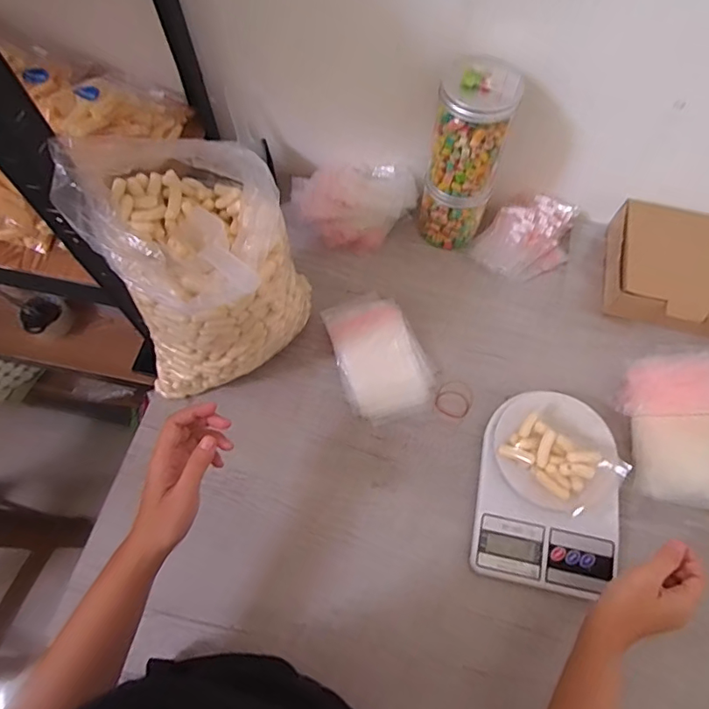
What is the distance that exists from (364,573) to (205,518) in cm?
19.5

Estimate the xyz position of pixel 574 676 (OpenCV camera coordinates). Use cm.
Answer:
(18.6, 27.1, 41.1)

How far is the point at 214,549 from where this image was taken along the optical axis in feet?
1.835

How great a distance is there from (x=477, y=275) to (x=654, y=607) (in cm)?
45.1

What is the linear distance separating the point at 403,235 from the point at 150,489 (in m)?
0.512

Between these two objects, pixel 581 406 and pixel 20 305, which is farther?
pixel 20 305

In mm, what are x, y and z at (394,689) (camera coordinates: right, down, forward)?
(41, 344, 502)

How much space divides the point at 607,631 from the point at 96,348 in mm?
1051

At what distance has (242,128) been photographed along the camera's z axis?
0.739 m

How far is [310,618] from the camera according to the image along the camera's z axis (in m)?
0.527

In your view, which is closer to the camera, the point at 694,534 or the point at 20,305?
the point at 694,534

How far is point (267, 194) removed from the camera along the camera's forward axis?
1.429 feet

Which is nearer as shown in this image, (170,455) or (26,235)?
(170,455)

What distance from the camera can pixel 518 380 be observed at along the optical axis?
2.124ft

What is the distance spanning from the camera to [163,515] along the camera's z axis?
1.312ft

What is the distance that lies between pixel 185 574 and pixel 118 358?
693mm

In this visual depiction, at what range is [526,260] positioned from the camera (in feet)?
2.323

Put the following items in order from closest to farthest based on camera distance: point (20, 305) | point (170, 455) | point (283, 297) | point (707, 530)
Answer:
point (170, 455) < point (283, 297) < point (707, 530) < point (20, 305)

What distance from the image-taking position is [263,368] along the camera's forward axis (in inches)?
25.39

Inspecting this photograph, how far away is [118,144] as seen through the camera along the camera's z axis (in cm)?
64.4

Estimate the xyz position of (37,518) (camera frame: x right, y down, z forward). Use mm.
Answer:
(-747, 387, 1150)

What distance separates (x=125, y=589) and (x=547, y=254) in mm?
668

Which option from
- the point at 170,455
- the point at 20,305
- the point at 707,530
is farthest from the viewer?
the point at 20,305
